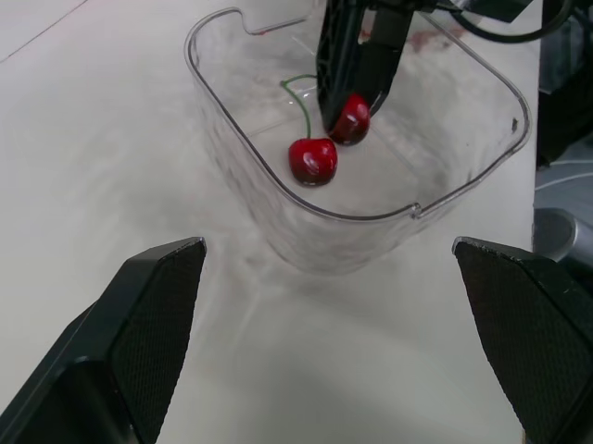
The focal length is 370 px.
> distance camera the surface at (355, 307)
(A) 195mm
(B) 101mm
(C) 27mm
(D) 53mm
(A)
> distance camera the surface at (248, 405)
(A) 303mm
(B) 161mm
(B)
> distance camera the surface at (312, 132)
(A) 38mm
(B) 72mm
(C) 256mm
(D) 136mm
(C)
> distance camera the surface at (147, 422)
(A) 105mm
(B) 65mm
(B)
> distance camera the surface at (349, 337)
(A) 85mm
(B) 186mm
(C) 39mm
(B)
